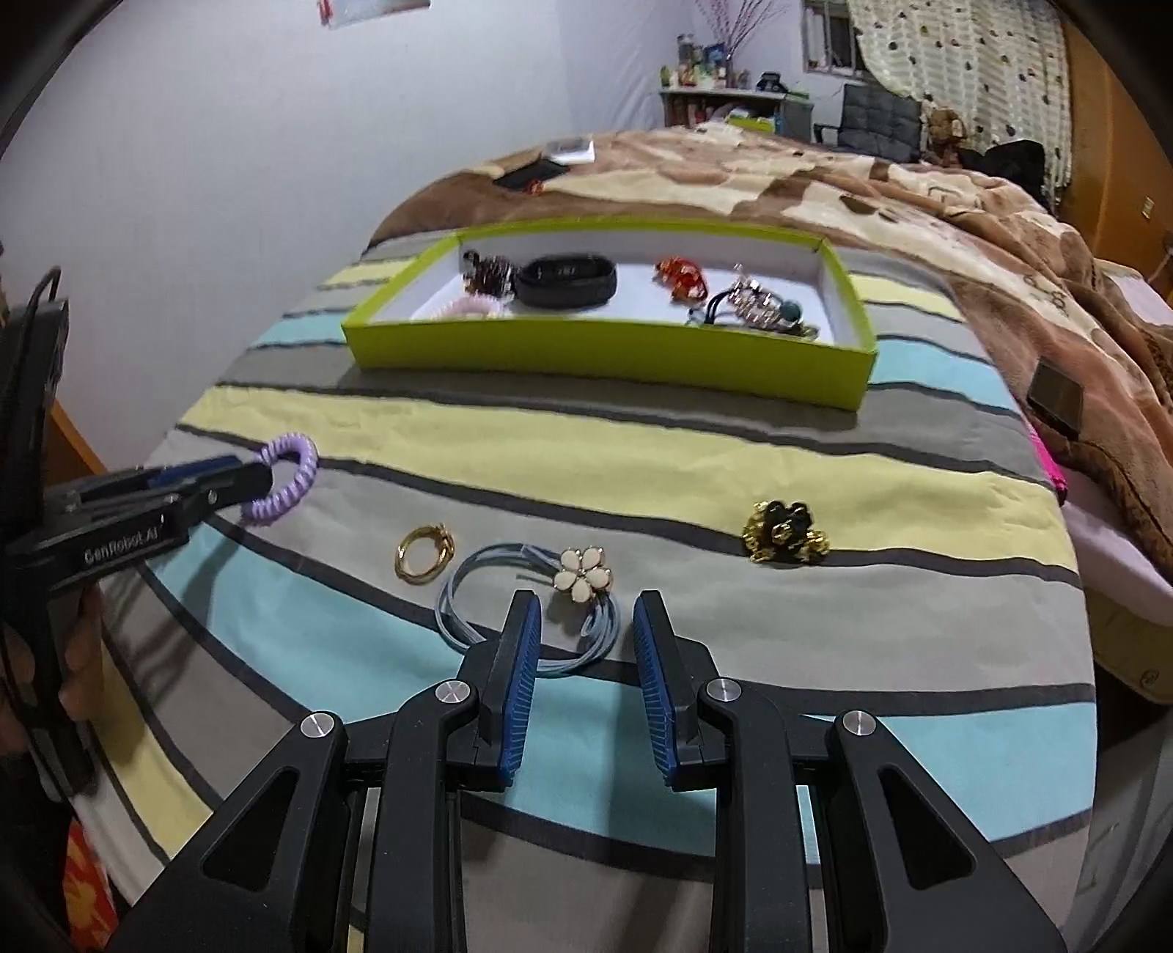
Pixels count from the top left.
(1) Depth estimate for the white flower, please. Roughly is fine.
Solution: Depth: 127mm.
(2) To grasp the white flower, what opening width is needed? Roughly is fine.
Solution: roughly 16mm
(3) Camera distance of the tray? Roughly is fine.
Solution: That's 180mm.
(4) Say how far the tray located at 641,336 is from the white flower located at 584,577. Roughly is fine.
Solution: That's roughly 107mm.
